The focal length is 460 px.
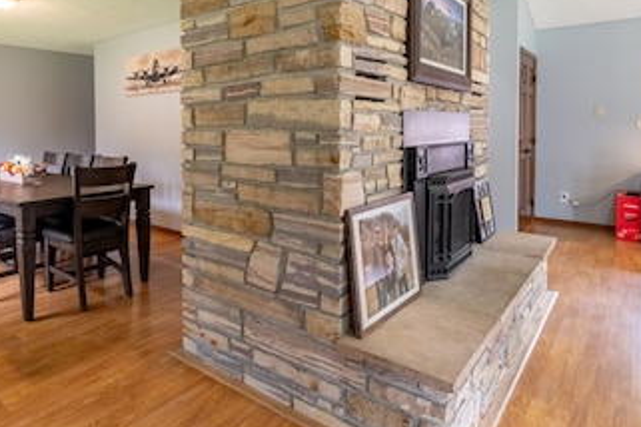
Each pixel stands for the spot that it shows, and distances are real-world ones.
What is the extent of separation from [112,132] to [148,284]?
3000 millimetres

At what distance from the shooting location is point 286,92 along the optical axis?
1834 mm

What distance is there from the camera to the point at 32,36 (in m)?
4.83

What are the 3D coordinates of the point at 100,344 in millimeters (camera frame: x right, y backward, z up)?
(-1212, -2447, -706)

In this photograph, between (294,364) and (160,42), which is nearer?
(294,364)

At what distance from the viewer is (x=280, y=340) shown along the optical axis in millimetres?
2073

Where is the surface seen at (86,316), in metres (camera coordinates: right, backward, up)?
(-1.47, -2.75, -0.64)

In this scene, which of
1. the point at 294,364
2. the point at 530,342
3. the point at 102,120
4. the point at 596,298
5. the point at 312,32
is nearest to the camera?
the point at 312,32

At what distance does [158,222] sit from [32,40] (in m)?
2.92

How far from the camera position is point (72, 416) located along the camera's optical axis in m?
1.87

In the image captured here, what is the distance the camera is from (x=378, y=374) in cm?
189

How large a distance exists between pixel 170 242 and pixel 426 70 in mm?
3286

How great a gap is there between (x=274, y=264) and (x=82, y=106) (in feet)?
19.2

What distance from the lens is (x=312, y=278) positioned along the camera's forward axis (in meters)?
1.92

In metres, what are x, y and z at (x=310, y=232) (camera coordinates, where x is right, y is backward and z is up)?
(-0.07, -1.89, -0.06)

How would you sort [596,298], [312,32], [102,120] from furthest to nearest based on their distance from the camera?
[102,120] > [596,298] > [312,32]

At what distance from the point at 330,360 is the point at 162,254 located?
8.85ft

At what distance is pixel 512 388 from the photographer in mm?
2536

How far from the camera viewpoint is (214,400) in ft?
6.92

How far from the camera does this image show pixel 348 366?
6.36ft

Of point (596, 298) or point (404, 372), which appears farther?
point (596, 298)

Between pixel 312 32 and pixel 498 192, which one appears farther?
pixel 498 192

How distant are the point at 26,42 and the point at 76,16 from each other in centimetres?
176
